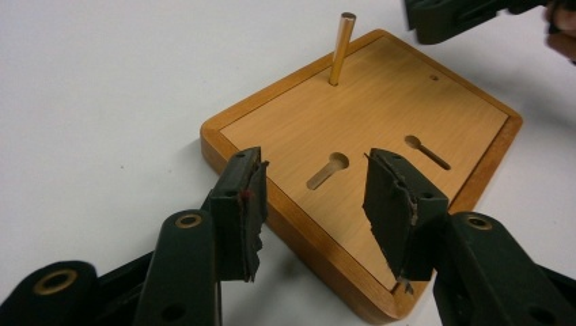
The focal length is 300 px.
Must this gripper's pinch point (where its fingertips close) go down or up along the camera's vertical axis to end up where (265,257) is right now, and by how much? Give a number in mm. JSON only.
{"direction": "down", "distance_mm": 35}

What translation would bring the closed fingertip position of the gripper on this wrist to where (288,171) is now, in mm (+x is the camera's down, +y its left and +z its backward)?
(-3, 9, -24)

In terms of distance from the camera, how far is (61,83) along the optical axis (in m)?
0.17

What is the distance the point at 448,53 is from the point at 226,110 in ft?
0.72

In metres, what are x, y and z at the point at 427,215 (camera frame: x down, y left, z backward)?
(0.012, -0.033, -0.070)

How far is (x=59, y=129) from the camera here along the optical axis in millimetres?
153

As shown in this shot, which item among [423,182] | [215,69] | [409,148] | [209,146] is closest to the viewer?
[423,182]

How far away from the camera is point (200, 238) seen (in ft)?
0.20

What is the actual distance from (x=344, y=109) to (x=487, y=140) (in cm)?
8.8

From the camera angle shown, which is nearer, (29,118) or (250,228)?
(250,228)

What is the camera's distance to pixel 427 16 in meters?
0.15

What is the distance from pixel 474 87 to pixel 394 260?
17.8cm

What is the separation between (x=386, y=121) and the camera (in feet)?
0.55

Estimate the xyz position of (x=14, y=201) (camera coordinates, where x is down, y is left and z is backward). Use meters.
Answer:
(0.017, 0.120, -0.128)

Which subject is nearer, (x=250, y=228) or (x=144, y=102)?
(x=250, y=228)

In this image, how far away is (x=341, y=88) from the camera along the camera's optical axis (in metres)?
0.18

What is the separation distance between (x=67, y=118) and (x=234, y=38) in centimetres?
12.3

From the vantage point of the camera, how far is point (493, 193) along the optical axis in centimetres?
17.8

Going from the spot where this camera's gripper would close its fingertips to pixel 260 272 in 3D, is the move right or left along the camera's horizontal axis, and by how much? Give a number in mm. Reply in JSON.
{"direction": "left", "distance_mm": 22}

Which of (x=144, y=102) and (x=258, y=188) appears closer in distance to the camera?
(x=258, y=188)

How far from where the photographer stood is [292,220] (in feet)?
0.40

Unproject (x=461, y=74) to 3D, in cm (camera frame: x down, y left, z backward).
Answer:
(-7.6, -14.7, -24.8)

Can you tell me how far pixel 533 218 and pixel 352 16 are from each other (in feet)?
0.51

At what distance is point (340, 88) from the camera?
0.18 meters

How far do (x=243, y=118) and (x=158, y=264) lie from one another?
104mm

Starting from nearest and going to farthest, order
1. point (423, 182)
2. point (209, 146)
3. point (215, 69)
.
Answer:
point (423, 182) < point (209, 146) < point (215, 69)

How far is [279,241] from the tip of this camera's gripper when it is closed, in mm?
41
